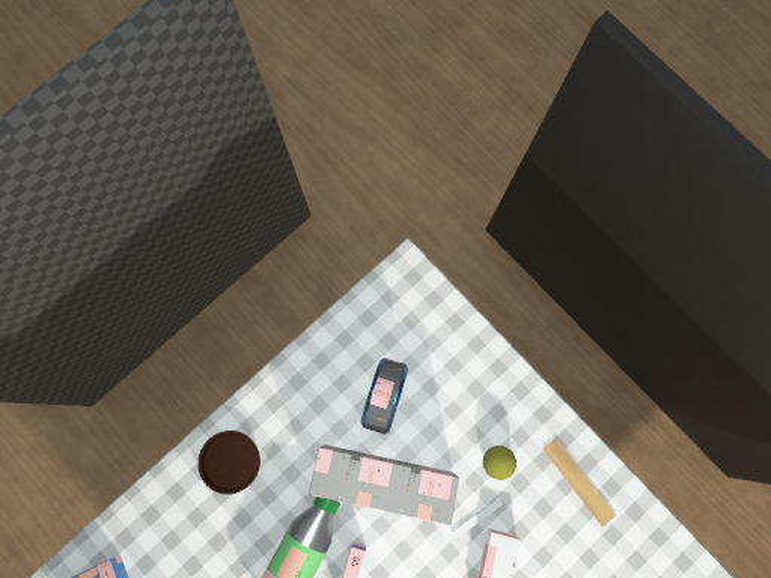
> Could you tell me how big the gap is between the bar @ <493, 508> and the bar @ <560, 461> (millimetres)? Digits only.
78
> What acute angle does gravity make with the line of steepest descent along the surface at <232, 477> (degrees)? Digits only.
90
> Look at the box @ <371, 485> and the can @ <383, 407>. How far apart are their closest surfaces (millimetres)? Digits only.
28
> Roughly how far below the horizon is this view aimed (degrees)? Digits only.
79
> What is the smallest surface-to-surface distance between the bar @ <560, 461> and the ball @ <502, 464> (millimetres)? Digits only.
41
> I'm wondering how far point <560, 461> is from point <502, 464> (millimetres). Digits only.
85
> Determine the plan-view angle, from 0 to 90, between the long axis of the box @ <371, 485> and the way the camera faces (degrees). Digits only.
78
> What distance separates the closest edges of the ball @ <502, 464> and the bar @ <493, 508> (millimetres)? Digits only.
25
